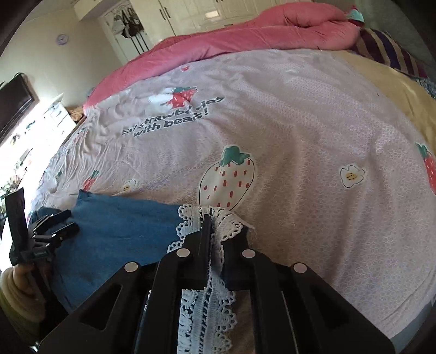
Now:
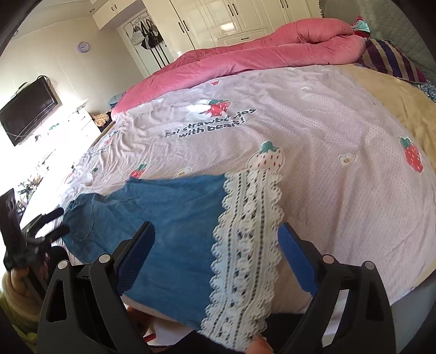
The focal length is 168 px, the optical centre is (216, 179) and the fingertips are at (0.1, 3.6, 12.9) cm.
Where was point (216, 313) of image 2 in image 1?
out of view
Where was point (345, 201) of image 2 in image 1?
[348, 249]
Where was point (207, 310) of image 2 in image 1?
out of view
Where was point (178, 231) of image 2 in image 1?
[112, 275]
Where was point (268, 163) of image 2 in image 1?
[229, 185]
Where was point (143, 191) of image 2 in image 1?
[88, 213]
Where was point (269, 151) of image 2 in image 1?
[231, 164]
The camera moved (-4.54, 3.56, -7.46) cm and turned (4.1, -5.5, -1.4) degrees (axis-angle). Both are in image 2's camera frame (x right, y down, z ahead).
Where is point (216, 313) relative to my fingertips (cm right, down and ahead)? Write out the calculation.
In image 1: out of view, so can't triangulate
Depth by eye ≈ 13.5 cm
Right of the camera ≈ 0.0 cm
Down from the camera ≈ 14.1 cm
Offset = (right, down, depth) − fingertips = (0.0, 14.1, 13.5) − (0.1, 3.6, 12.9) = (-0.1, 10.5, 0.6) cm
If I closed now, would that point be between the fingertips? no
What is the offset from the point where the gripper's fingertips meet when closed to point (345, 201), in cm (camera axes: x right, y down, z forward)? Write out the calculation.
In image 1: (348, 249)
Lens distortion: too large to triangulate
Depth by eye ≈ 14.3 cm
Right of the camera ≈ 14.3 cm
Down from the camera ≈ 2.5 cm
Offset = (right, down, depth) − fingertips = (14.3, 2.5, 14.3) − (0.1, 3.6, 12.9) = (14.2, -1.1, 1.4) cm
If I closed now, would that point be between the fingertips? no
